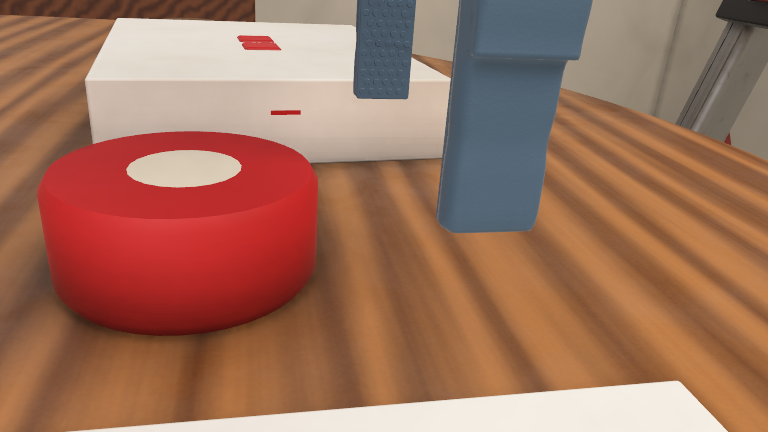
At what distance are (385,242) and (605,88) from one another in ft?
10.600

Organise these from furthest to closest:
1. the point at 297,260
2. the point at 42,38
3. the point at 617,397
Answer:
the point at 42,38
the point at 297,260
the point at 617,397

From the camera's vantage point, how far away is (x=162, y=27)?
1.877 feet

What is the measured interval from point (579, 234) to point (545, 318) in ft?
0.329

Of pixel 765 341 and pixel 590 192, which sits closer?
pixel 765 341

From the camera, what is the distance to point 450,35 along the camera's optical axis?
298.8 cm

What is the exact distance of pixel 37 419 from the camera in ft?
0.648

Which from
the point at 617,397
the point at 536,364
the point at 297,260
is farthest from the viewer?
the point at 297,260

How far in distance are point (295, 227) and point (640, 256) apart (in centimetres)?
19.4

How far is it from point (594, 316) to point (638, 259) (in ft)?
0.241

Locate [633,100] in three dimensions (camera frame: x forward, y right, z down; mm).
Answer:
(3328, 1336, -618)

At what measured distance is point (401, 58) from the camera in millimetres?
275

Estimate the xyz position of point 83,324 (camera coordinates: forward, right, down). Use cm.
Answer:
(24.5, -11.9, 4.3)

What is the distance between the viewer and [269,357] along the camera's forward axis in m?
0.234

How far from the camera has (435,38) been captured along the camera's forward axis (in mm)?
2979

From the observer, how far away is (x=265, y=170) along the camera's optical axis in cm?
27.5

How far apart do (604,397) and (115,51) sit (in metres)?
0.402

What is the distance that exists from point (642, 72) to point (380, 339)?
3.410 meters

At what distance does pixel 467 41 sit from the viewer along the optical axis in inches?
5.31

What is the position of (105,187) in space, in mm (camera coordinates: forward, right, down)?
(245, -110, -11)

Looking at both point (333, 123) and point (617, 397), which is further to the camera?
point (333, 123)

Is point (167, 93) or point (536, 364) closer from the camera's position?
point (536, 364)

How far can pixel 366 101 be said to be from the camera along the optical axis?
429 millimetres
